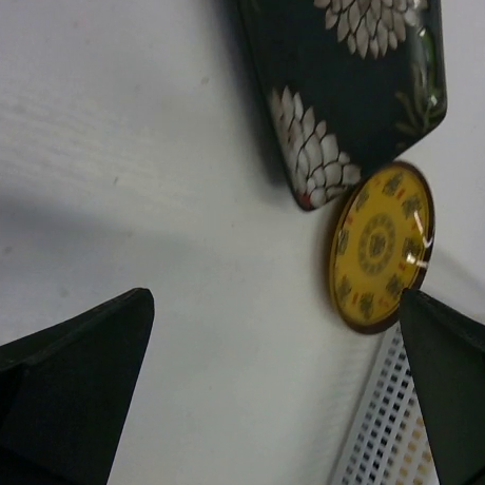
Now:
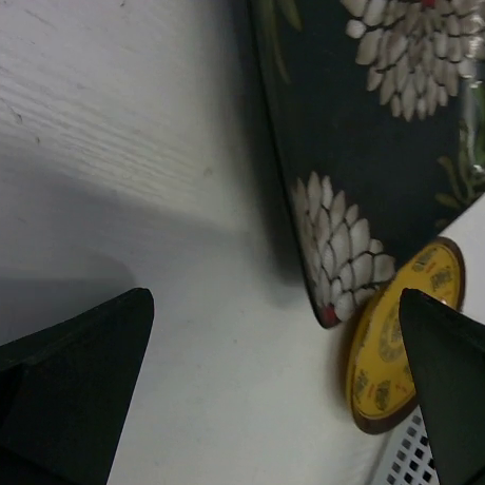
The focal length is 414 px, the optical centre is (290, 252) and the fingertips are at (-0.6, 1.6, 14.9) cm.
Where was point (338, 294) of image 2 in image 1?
[313, 188]
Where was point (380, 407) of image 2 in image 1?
[364, 316]
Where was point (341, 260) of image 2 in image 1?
[314, 165]
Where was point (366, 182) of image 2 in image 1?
[331, 105]
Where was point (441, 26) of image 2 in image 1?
out of view
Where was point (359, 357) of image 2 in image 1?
[339, 262]
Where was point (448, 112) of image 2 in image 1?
[399, 52]
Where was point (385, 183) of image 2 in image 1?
[348, 107]
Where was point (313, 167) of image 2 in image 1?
[285, 83]
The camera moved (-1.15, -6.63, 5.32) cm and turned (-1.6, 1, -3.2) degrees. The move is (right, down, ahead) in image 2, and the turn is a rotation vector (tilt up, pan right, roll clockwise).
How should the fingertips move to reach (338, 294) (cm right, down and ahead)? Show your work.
In image 1: (313, 188)
Lens distortion: small
Without the rotation = (313, 188) rotated by (1.6, -1, 3.2) degrees = (310, 177)
Parallax in y = 177 - 294 = -117 px
Pixels from centre = 177 - 252 = -75 px
Depth = (focal length * move down - pixels from centre * move ahead) / parallax = (414 * (-6.63) - (-75) * 5.32) / (-117) = (-2744.82 - (-399)) / (-117) = -2345.82 / (-117) = 20.0 cm
Right of the camera = (x - centre x) * depth / focal length = (338 - 290) * 20.0 / 414 = 2.3 cm
Down from the camera = (y - centre y) * depth / focal length = (294 - 252) * 20.0 / 414 = 2.0 cm
From the fingertips = (right, down, depth) - fingertips = (2.3, 2.0, 20.0) - (-0.6, 1.6, 14.9) = (2.9, 0.4, 5.1) cm
Is that point where the fingertips would close? no
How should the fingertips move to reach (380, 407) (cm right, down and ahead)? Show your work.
In image 1: (364, 316)
Lens distortion: small
Without the rotation = (364, 316) rotated by (1.6, -1, 3.2) degrees = (353, 308)
Parallax in y = 308 - 407 = -99 px
Pixels from centre = 308 - 252 = 56 px
Depth = (focal length * move down - pixels from centre * move ahead) / parallax = (414 * (-6.63) - 56 * 5.32) / (-99) = (-2744.82 - 297.92) / (-99) = -3042.74 / (-99) = 30.7 cm
Right of the camera = (x - centre x) * depth / focal length = (380 - 290) * 30.7 / 414 = 6.7 cm
Down from the camera = (y - centre y) * depth / focal length = (407 - 252) * 30.7 / 414 = 11.5 cm
From the fingertips = (right, down, depth) - fingertips = (6.7, 11.5, 30.7) - (-0.6, 1.6, 14.9) = (7.3, 9.9, 15.8) cm
Is that point where the fingertips would close? no
